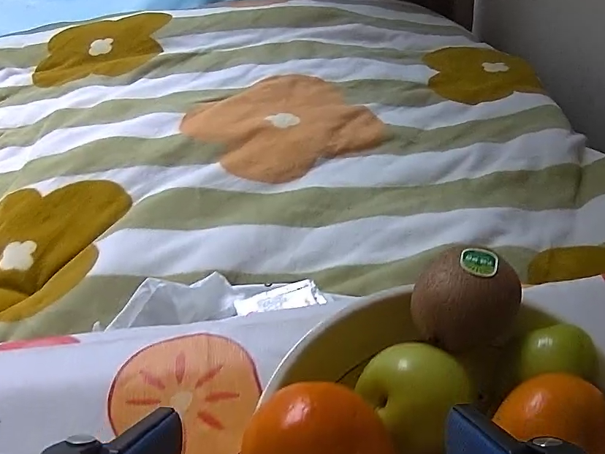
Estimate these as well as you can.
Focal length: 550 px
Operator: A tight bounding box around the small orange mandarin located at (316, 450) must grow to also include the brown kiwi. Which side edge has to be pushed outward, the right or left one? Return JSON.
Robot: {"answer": "right"}
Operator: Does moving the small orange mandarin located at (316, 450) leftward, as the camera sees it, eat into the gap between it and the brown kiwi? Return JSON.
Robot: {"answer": "no"}
